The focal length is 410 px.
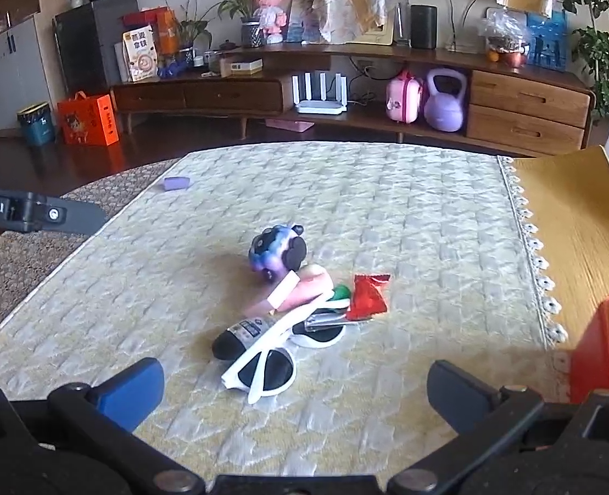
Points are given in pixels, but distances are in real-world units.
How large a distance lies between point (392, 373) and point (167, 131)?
7.579 feet

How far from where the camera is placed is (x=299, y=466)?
0.768ft

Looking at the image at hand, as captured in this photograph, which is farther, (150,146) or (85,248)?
(150,146)

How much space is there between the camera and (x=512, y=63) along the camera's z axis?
1432mm

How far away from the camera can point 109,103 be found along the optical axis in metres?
2.16

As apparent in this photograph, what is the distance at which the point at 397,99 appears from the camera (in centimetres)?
163.2

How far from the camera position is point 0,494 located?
0.04 m

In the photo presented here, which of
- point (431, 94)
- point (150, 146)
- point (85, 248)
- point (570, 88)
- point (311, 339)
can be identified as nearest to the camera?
point (311, 339)

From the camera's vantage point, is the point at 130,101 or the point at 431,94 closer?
the point at 431,94

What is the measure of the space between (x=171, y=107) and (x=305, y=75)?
0.78 meters

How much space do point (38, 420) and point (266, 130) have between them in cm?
214.6

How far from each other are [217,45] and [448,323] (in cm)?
226.0

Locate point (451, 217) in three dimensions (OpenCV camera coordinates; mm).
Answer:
(177, -37, 470)

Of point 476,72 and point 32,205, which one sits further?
point 476,72

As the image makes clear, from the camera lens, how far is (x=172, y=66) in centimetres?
211.0

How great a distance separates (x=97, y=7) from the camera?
191.5cm

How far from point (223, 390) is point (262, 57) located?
6.246 ft

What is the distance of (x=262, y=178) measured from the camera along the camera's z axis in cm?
57.9

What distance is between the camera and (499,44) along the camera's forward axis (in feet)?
4.63

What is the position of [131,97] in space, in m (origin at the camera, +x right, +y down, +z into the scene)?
(-1.022, -0.903, 2.171)

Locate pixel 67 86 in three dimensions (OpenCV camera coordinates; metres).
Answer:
(-1.653, -1.152, 2.368)

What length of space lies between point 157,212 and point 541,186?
1.806 feet

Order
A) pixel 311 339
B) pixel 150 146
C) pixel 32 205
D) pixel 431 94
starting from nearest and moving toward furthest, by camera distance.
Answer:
1. pixel 32 205
2. pixel 311 339
3. pixel 431 94
4. pixel 150 146
